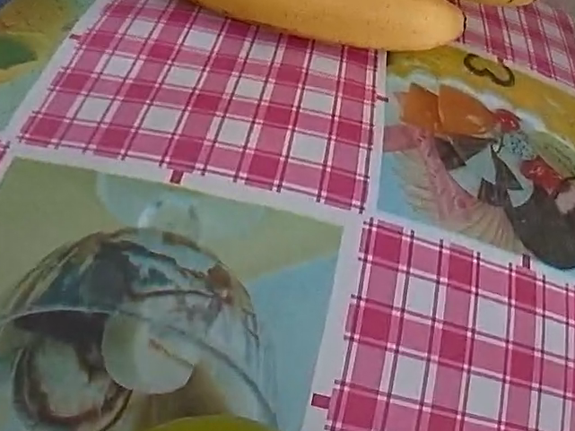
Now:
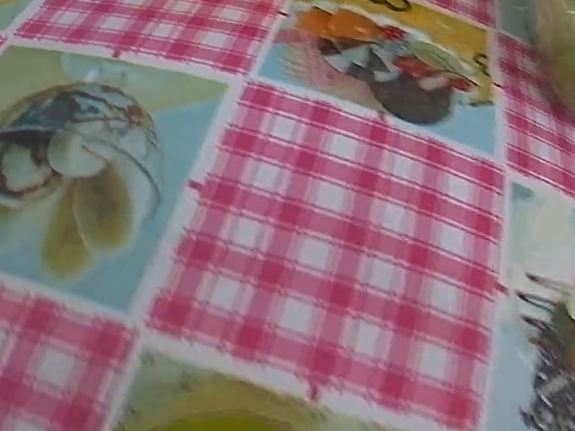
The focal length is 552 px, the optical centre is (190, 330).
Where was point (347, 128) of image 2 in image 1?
[492, 287]
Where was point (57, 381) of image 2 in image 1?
out of view
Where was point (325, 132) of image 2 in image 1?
[468, 296]
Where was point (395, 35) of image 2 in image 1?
[511, 125]
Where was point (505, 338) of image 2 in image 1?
out of view
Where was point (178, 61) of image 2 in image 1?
[266, 188]
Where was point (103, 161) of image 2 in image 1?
[187, 367]
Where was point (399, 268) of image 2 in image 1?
out of view
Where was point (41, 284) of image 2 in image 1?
out of view
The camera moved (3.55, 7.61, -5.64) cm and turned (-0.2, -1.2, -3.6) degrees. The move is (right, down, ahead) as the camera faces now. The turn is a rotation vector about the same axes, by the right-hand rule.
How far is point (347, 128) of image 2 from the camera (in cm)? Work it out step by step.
Same point in image 1: (492, 287)
Lens distortion: too large to triangulate
Depth: about 21.3 cm
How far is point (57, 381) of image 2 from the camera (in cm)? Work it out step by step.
Same point in image 1: out of view, so can't triangulate
Depth: about 17.6 cm
